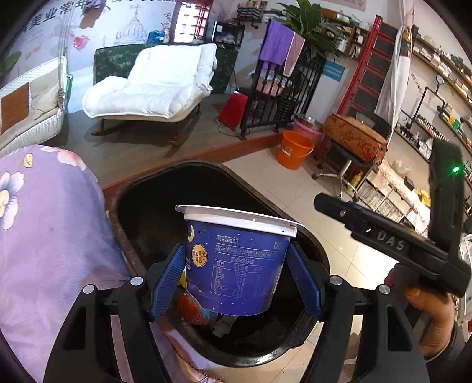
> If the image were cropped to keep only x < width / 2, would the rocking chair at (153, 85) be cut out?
no
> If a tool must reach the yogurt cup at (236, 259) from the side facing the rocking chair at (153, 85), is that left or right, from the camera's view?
left
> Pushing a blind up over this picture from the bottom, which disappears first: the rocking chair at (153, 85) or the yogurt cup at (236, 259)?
the yogurt cup
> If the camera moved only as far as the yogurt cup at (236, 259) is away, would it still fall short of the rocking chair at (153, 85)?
yes
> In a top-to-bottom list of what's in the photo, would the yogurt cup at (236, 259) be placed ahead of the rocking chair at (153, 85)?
no
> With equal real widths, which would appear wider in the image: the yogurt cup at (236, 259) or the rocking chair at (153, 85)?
the yogurt cup
